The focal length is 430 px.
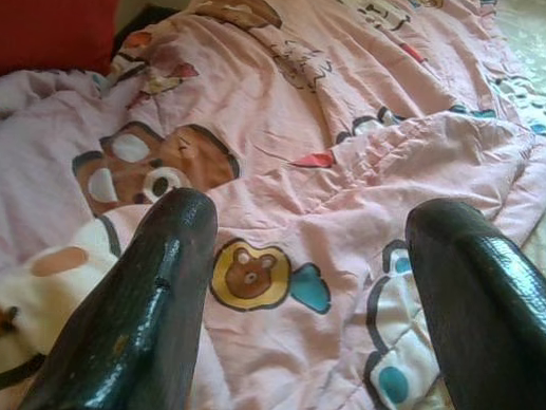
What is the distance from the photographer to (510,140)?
610mm

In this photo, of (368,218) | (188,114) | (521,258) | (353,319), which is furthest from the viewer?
(188,114)

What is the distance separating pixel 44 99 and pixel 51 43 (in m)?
0.071

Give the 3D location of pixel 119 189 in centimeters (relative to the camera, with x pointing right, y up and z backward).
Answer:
(-15.7, 1.6, -43.6)

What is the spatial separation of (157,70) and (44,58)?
0.156 meters

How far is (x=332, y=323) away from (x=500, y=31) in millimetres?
904

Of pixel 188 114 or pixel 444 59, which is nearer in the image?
pixel 188 114

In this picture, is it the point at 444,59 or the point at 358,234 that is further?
the point at 444,59

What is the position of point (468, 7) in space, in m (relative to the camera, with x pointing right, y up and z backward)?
(0.470, 0.475, -0.990)

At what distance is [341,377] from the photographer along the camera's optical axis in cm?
35.2

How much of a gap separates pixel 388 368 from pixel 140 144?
1.176 feet

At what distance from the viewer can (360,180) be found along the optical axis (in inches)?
19.04

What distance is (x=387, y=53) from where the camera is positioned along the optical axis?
75.5cm

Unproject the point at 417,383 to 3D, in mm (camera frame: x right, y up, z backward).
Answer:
(122, -150, -357)

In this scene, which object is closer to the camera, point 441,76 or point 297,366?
point 297,366

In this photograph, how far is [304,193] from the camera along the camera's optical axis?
17.74 inches

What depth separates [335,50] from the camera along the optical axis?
743mm

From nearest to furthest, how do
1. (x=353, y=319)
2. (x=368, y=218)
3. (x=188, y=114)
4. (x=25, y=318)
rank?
1. (x=25, y=318)
2. (x=353, y=319)
3. (x=368, y=218)
4. (x=188, y=114)

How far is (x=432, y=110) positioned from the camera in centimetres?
64.7

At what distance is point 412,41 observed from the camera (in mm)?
826

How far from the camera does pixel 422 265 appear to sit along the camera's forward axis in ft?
0.317

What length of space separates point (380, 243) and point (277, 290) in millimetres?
132

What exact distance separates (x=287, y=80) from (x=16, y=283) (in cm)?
48.2
